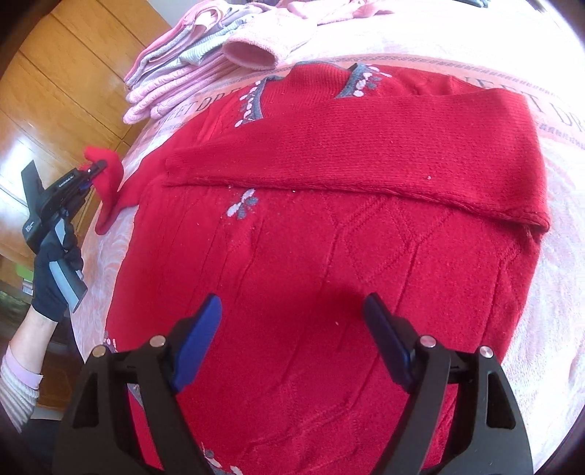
> Depth of point (368, 404) from the viewer (cm)? Digits only.
9.5
> Tell me which of point (485, 218) and point (177, 197) is more distant from the lens.
point (177, 197)
> Camera-wise, point (358, 204) or point (321, 338), which is closer?
point (321, 338)
> distance from camera to point (325, 312) (cm)? Digits only.
12.6
> Calculate the distance from point (485, 218) to point (325, 312). (Unit: cm) Digits only.
12.0
> Please tell me the depth of point (380, 288) as seen from the camera. (Unit: cm) Digits only.
11.8
> Q: distance between point (380, 288) and point (177, 197) (cm)? Digits only.
23.8
